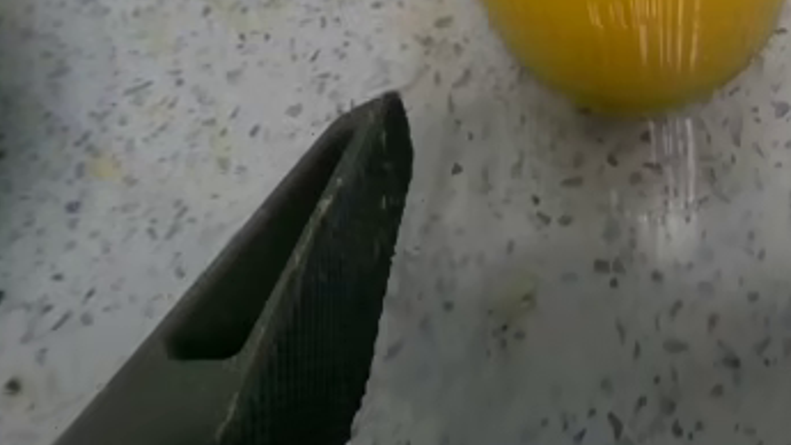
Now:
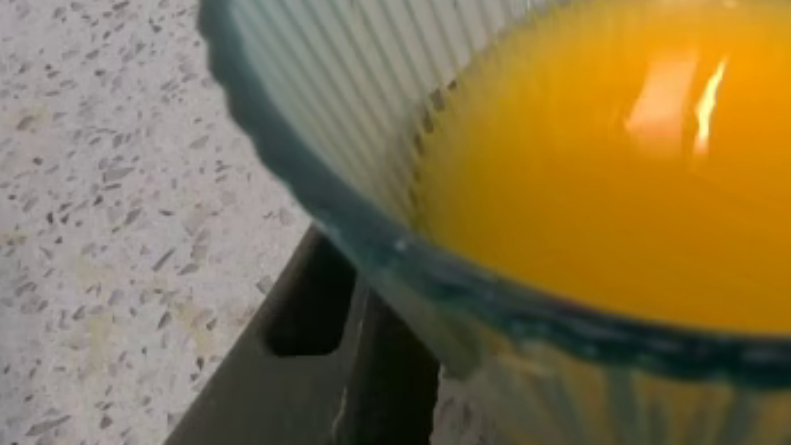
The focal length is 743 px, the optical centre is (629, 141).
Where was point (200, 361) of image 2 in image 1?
[242, 36]
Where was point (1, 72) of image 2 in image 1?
out of view
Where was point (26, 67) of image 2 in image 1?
out of view
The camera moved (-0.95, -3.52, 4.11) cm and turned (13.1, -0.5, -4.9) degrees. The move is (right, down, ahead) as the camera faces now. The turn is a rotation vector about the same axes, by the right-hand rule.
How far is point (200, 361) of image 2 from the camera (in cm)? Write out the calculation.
Match in image 1: (242, 36)
Lens distortion: small
With the camera's turn undone = (242, 36) rotated by (-13.1, 0.5, 4.9) degrees = (257, 175)
Disparity in y = 175 - 361 = -186 px
Pixels from centre = 175 - 141 = 34 px
Depth = (focal length * move down - pixels from centre * move ahead) / disparity = (743 * (-3.52) - 34 * 4.11) / (-186) = (-2615.36 - 139.74) / (-186) = -2755.1 / (-186) = 14.8 cm
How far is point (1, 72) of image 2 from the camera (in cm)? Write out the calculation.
Match in image 1: out of view, so can't triangulate
Depth by eye ~ 19.4 cm
